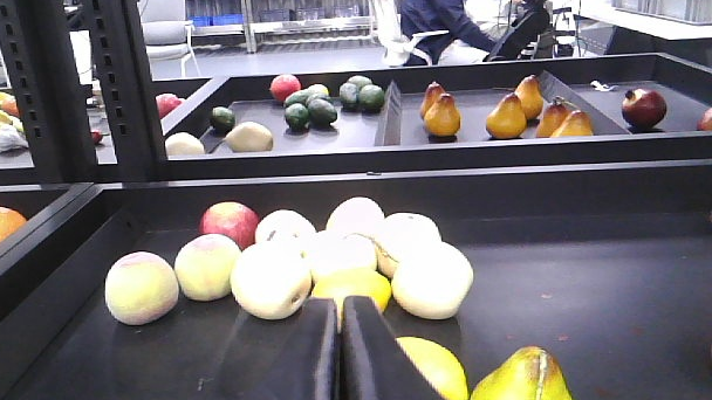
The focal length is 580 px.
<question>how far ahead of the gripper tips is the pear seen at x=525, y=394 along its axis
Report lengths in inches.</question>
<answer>8.8 inches.</answer>
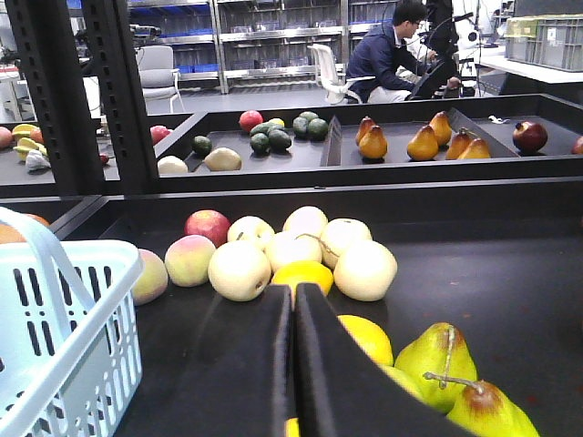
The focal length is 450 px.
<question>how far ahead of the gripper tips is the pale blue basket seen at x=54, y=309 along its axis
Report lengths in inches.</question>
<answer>7.0 inches.</answer>
